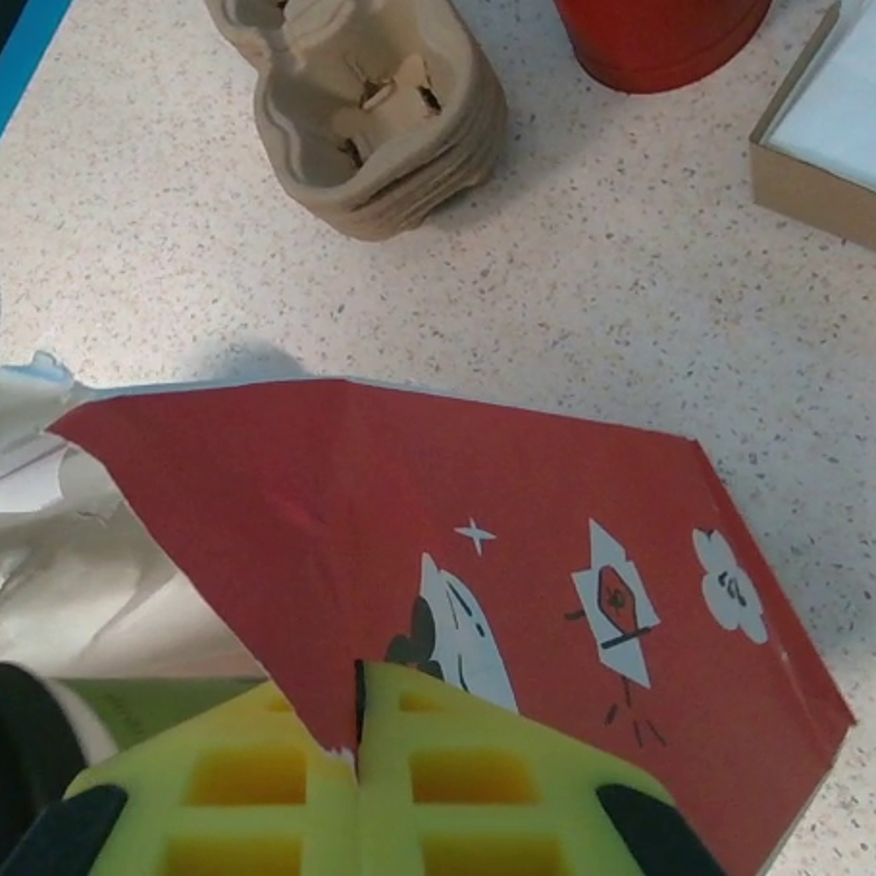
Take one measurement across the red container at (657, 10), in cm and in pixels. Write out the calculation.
Real size ~ 8.7 cm
Edge pixels: (563, 23), (761, 23)
Size in the image = 761 - 563 = 198 px
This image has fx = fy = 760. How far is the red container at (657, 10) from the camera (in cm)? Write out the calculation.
Depth = focal length * real size / size in the image = 760 * 8.7 / 198 = 33.4 cm
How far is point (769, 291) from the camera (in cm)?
32.0
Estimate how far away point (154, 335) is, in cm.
50.1
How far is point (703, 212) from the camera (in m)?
0.339
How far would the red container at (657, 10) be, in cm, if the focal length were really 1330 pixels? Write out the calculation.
Depth = focal length * real size / size in the image = 1330 * 8.7 / 198 = 58.4 cm
